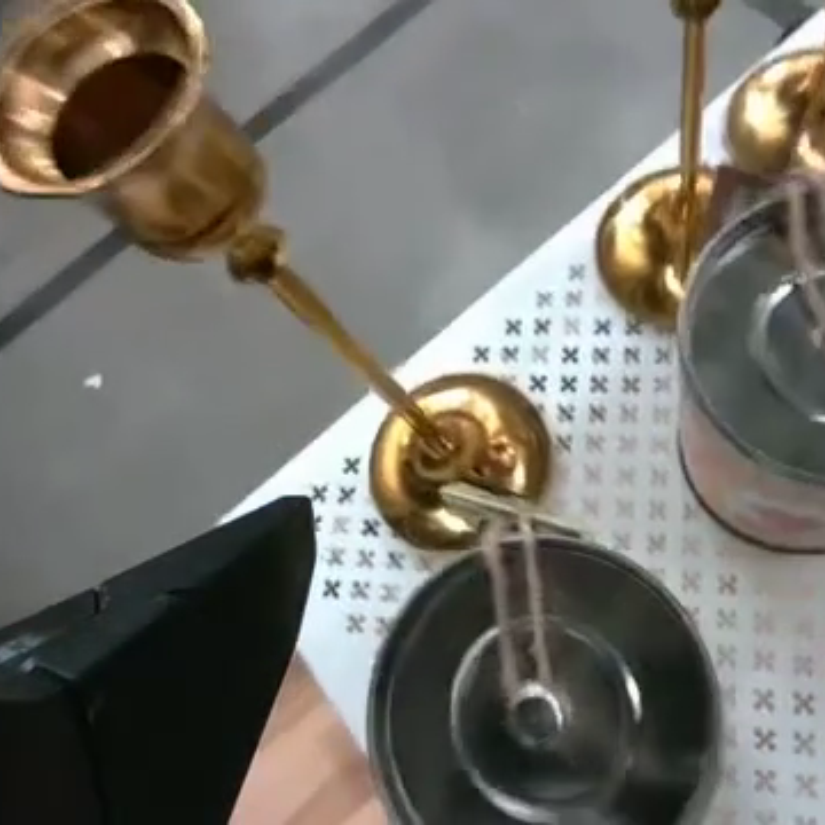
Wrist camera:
Q1. How much left-right adjustment before the fingers are lined up with the silver tin @ (x=807, y=434) in centimetres? Tell me briefly.
A1. About 5.3 cm to the right, I think.

Q2. how far is the silver tin @ (x=807, y=434) in front of gripper along the direction its pointing
Give it in centimetres. Tell me briefly.
A2. 5.7 cm in the pointing direction.

